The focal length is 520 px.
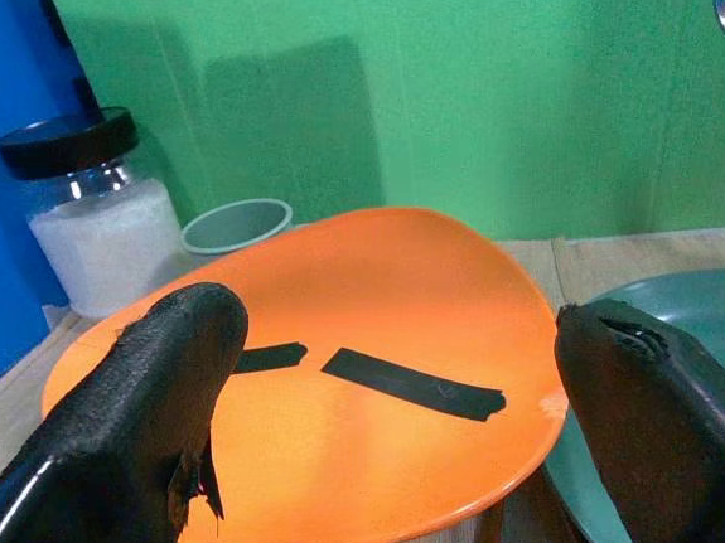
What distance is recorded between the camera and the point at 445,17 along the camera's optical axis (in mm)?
350

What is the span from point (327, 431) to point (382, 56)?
27.5 centimetres

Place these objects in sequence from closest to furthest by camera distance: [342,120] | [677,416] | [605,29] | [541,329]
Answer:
1. [677,416]
2. [541,329]
3. [605,29]
4. [342,120]

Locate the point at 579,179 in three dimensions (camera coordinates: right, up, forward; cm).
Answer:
(16.6, 7.0, 39.5)

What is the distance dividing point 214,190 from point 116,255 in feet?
0.326

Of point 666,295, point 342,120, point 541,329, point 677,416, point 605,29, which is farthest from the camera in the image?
point 342,120

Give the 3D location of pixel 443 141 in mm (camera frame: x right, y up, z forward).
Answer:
(62, 99, 394)

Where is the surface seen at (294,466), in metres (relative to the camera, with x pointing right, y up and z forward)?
(-0.025, -0.072, 0.187)

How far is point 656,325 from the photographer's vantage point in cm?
7.9

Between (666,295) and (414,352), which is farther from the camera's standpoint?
(666,295)

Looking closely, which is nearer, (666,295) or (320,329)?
(320,329)

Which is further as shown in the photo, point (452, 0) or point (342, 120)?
point (342, 120)

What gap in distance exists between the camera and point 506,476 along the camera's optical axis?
149 millimetres

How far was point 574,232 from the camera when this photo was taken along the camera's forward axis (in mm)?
420

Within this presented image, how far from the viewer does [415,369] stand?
0.727 feet

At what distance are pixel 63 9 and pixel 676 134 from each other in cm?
45.5

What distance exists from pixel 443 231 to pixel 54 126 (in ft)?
0.959

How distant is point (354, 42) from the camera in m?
0.365

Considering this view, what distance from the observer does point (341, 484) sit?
0.175 meters

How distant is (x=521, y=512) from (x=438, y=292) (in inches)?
4.24

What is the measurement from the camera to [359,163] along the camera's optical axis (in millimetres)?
411

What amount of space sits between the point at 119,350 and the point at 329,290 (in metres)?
0.216

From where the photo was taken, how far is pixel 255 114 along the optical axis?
15.71 inches
